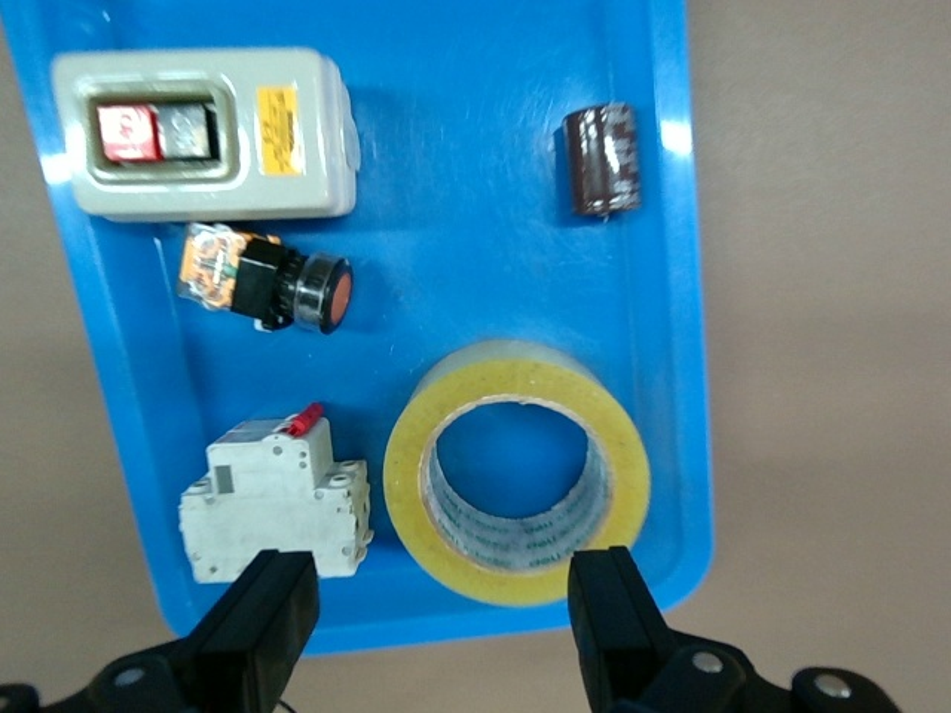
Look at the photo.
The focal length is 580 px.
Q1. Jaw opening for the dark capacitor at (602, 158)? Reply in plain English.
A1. From the image, the width of the dark capacitor at (602, 158) is estimated at 1.1 inches.

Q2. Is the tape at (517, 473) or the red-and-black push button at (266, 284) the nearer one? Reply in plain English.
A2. Comparing how far the tape at (517, 473) and the red-and-black push button at (266, 284) are from the camera, the nearer is the red-and-black push button.

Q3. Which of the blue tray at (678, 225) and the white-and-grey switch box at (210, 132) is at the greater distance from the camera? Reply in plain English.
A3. Ranking the blue tray at (678, 225) and the white-and-grey switch box at (210, 132) by depth, the farther comes out as the blue tray.

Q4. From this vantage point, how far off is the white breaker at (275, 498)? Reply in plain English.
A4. Along the camera's viewing axis, the white breaker at (275, 498) is 10.0 inches out.

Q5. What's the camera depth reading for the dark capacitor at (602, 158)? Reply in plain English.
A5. The distance from the camera to the dark capacitor at (602, 158) is 9.3 inches.

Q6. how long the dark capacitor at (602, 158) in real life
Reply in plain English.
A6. Measured along its longest side, the dark capacitor at (602, 158) is about 1.7 inches.

